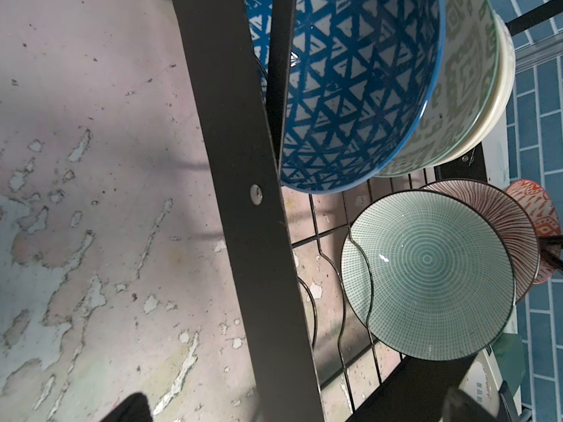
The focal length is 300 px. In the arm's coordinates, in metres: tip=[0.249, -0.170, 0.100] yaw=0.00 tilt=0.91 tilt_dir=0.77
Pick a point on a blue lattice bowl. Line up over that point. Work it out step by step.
Blue lattice bowl: pixel (369, 34)
Spot straight below the gripper: (173, 348)
Offset right in the image ≈ 0.067 m
Offset up in the image ≈ 0.158 m
Image right, in the arm's axes = (cos(yaw), sin(yaw)) = (cos(0.00), sin(0.00)) = (1.000, 0.000)
Image up, in the arm's axes = (-sin(yaw), cos(yaw)) = (0.000, 1.000)
Move = offset right * image right + offset up * image up = 0.067 * (1.000, 0.000) + 0.158 * (0.000, 1.000) = (0.067, 0.158) m
Goal = tip + move = (0.249, -0.170) + (0.067, 0.158) = (0.316, -0.012) m
Length of the move = sqrt(0.067^2 + 0.158^2) = 0.172 m
Lined up before the move (within 0.02 m)? 0.172 >= 0.02, so no
